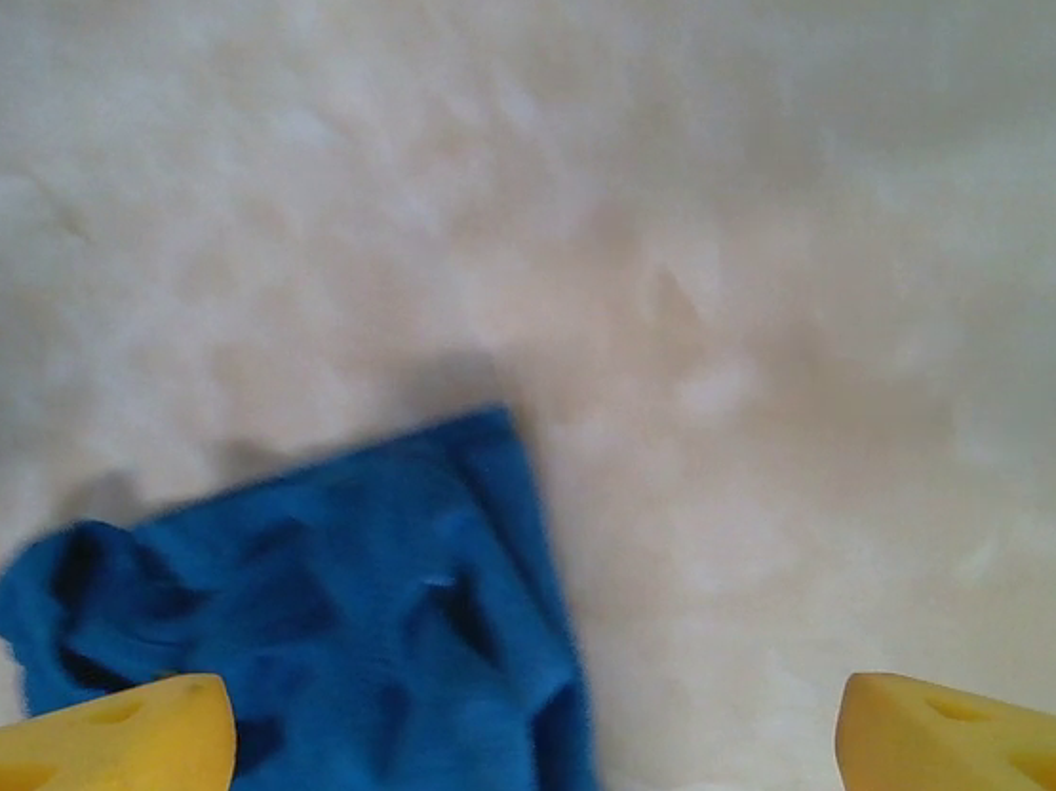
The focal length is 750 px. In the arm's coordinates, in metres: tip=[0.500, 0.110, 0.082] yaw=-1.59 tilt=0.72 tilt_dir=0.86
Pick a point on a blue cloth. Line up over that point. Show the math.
Blue cloth: pixel (430, 649)
Where the gripper would land: (723, 601)
Offset right in the image ≈ -0.050 m
Offset up in the image ≈ -0.010 m
Image right, in the arm's axes = (cos(yaw), sin(yaw)) = (cos(-1.59), sin(-1.59)) = (-0.019, -1.000)
Image up, in the arm's axes = (-sin(yaw), cos(yaw)) = (1.000, -0.019)
Move = offset right × image right + offset up × image up = -0.050 × (-0.019, -1.000) + (-0.010) × (1.000, -0.019) = (-0.009, 0.050) m
Target = tip + move = (0.500, 0.110) + (-0.009, 0.050) = (0.491, 0.160) m
Length of the move = √((-0.009)² + 0.050²) = 0.051 m
Lined up before the move (within 0.02 m)? 0.051 ≥ 0.02, so no
